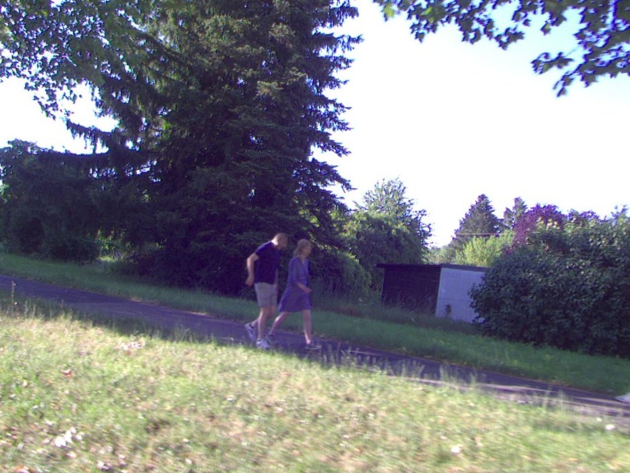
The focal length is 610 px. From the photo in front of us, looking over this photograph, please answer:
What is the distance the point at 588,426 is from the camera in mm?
6327

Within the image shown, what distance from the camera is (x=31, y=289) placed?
1487 centimetres

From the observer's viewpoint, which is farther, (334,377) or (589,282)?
(589,282)

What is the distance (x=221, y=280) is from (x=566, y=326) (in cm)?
1527

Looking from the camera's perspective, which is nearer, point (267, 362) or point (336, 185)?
point (267, 362)

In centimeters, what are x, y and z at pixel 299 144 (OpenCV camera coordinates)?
(-66, -371, 2600)

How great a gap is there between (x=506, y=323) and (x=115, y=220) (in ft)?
50.2

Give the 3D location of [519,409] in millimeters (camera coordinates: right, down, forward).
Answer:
(2342, 1901, 6888)

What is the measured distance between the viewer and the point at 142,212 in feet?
82.1

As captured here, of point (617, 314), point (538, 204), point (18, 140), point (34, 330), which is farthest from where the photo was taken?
point (538, 204)

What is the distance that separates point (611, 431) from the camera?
6.26 metres

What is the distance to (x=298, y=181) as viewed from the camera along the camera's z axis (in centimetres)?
2490

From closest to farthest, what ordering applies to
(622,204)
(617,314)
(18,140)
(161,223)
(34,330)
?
(34,330) < (617,314) < (622,204) < (161,223) < (18,140)

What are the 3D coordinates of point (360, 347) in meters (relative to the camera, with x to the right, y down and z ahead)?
(0.86, 2.00, 11.38)

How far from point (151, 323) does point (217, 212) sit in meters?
14.2

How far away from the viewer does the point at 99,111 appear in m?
27.8

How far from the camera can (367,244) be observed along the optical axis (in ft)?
144

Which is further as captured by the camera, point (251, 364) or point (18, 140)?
point (18, 140)

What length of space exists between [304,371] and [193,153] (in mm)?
19279

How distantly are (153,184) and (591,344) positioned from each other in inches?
825

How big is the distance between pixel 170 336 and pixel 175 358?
201 cm

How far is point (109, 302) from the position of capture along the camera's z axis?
13.9 m

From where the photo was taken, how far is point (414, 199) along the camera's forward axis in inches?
2060
